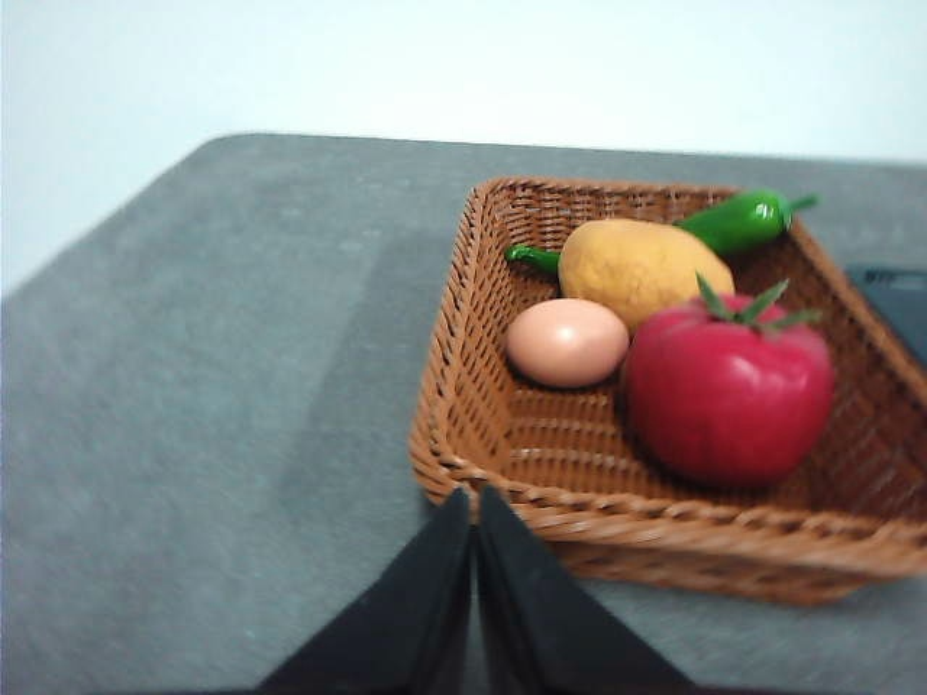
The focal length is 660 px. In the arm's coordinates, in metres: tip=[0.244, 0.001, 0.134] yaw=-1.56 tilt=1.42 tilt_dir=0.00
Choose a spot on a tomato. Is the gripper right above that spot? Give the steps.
Tomato: at (727, 391)
Where the gripper would land: below the picture
Offset right in the picture ~ 0.093 m
Offset up in the picture ~ 0.105 m
Picture right, in the arm's axes = (cos(yaw), sin(yaw)) = (cos(-1.56), sin(-1.56)) = (0.011, -1.000)
Picture up, in the arm's axes = (-sin(yaw), cos(yaw)) = (1.000, 0.011)
Move = offset right * picture right + offset up * picture up = 0.093 * (0.011, -1.000) + 0.105 * (1.000, 0.011) = (0.106, -0.092) m
Target = tip + move = (0.244, 0.001) + (0.106, -0.092) = (0.350, -0.091) m
Distance to move = sqrt(0.106**2 + (-0.092)**2) = 0.140 m
Lined up (within 0.02 m)? 0.140 >= 0.02, so no
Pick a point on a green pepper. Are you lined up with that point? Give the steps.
Green pepper: at (740, 222)
Where the gripper would land: below the picture
Offset right in the picture ~ 0.153 m
Offset up in the picture ~ 0.265 m
Picture right, in the arm's axes = (cos(yaw), sin(yaw)) = (cos(-1.56), sin(-1.56)) = (0.011, -1.000)
Picture up, in the arm's axes = (-sin(yaw), cos(yaw)) = (1.000, 0.011)
Move = offset right * picture right + offset up * picture up = 0.153 * (0.011, -1.000) + 0.265 * (1.000, 0.011) = (0.267, -0.150) m
Target = tip + move = (0.244, 0.001) + (0.267, -0.150) = (0.511, -0.149) m
Distance to move = sqrt(0.267**2 + (-0.150)**2) = 0.306 m
Lined up (within 0.02 m)? 0.306 >= 0.02, so no
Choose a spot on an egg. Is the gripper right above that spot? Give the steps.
Egg: at (568, 342)
Where the gripper would land: below the picture
Offset right in the picture ~ 0.047 m
Offset up in the picture ~ 0.175 m
Picture right, in the arm's axes = (cos(yaw), sin(yaw)) = (cos(-1.56), sin(-1.56)) = (0.011, -1.000)
Picture up, in the arm's axes = (-sin(yaw), cos(yaw)) = (1.000, 0.011)
Move = offset right * picture right + offset up * picture up = 0.047 * (0.011, -1.000) + 0.175 * (1.000, 0.011) = (0.176, -0.045) m
Target = tip + move = (0.244, 0.001) + (0.176, -0.045) = (0.420, -0.044) m
Distance to move = sqrt(0.176**2 + (-0.045)**2) = 0.182 m
Lined up (within 0.02 m)? 0.182 >= 0.02, so no
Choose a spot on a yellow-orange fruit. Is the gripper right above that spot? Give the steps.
Yellow-orange fruit: at (642, 268)
Where the gripper would land: below the picture
Offset right in the picture ~ 0.087 m
Offset up in the picture ~ 0.214 m
Picture right, in the arm's axes = (cos(yaw), sin(yaw)) = (cos(-1.56), sin(-1.56)) = (0.011, -1.000)
Picture up, in the arm's axes = (-sin(yaw), cos(yaw)) = (1.000, 0.011)
Move = offset right * picture right + offset up * picture up = 0.087 * (0.011, -1.000) + 0.214 * (1.000, 0.011) = (0.215, -0.085) m
Target = tip + move = (0.244, 0.001) + (0.215, -0.085) = (0.459, -0.084) m
Distance to move = sqrt(0.215**2 + (-0.085)**2) = 0.231 m
Lined up (within 0.02 m)? 0.231 >= 0.02, so no
